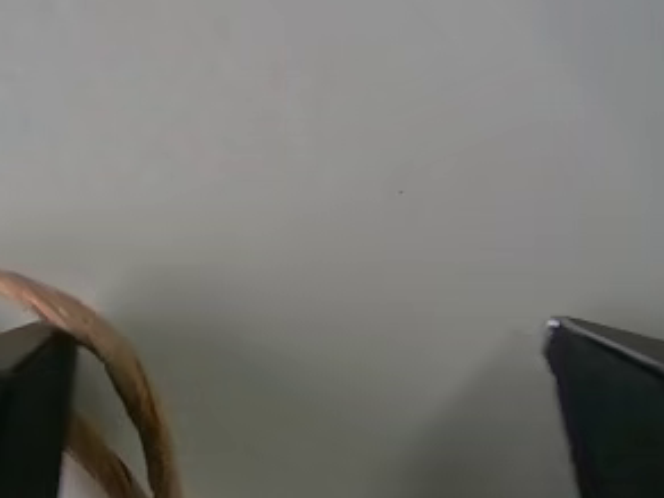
How far away does pixel <12, 314> sit from the point where this was shot, in centimeters? Answer in a sentence. In this image, the depth of pixel <12, 314> is roughly 9.9 cm.
Find the depth of pixel <312, 355>. (in centimeters) Answer in a sentence. Pixel <312, 355> appears at a camera distance of 10.2 cm.
Tell me how far into the scene pixel <615, 178> sits, measured from the camera. (in centimeters) Answer in a sentence. The range from the camera to pixel <615, 178> is 11.6 cm.
what depth is pixel <328, 353> at
(in centimeters) Answer in a sentence. The estimated depth of pixel <328, 353> from the camera is 10.2 cm.
